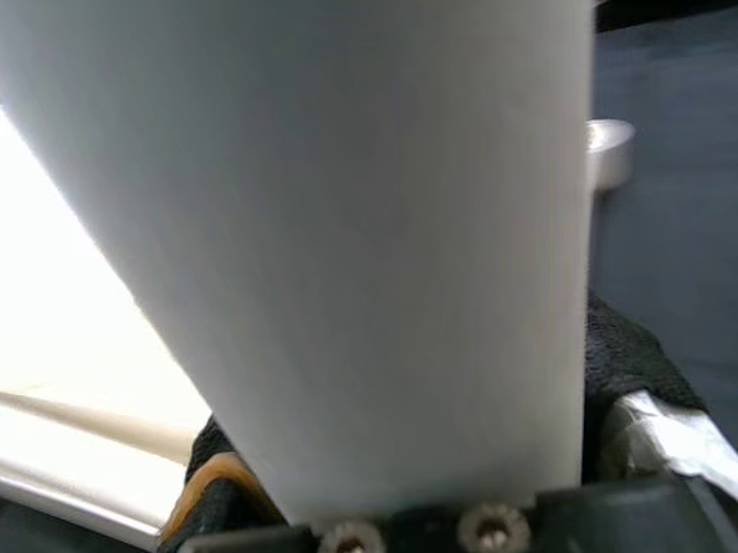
Prompt: Estimate depth: the leg at pixel (338, 225). (in cm)
Response: The depth of the leg at pixel (338, 225) is 4.5cm.

Prompt: The leg at pixel (338, 225) from pixel (605, 506), distance in cm?
Response: Between the leg at pixel (338, 225) and pixel (605, 506), the distance is 4.7cm.

Prompt: What distance separates pixel (22, 124) from the camera in cm?
Response: Looking through the camera, pixel (22, 124) is about 4.7cm away.

Prompt: From this vantage point, how far off is pixel (116, 152) in cm?
Response: Relative to the camera, pixel (116, 152) sits at a depth of 4.4cm.

Prompt: What depth does the camera see pixel (491, 97) at in cm?
Response: Pixel (491, 97) lies at roughly 4.4cm from the camera.

Prompt: What's the length of the vector from pixel (432, 426) to pixel (22, 124) in cm?
Response: The distance separating pixel (432, 426) and pixel (22, 124) is roughly 5.3cm.

Prompt: How far back from the lens is pixel (432, 426) in cm?
Response: From the viewpoint of this photo, pixel (432, 426) is 6.1cm away.

